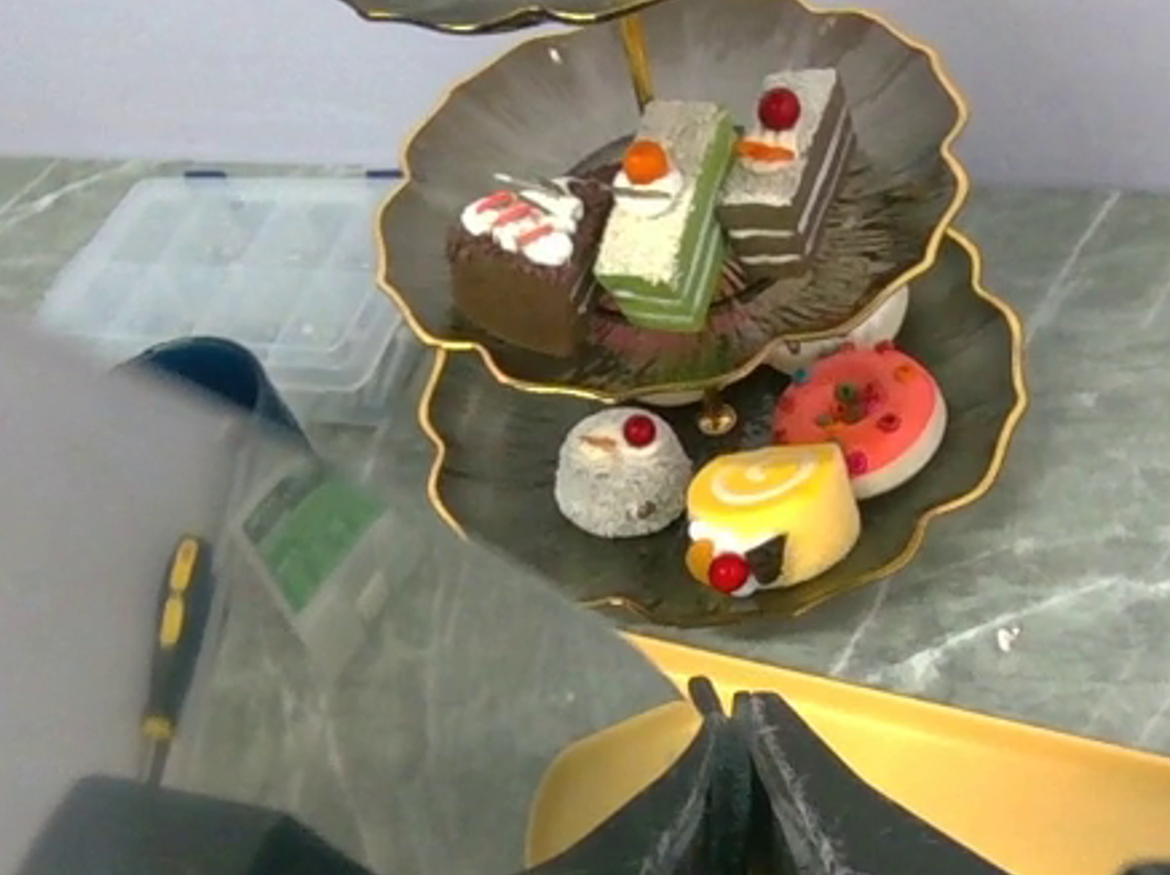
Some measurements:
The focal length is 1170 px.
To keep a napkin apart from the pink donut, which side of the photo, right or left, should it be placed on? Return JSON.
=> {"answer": "left"}
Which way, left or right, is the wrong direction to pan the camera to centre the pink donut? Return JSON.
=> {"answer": "left"}
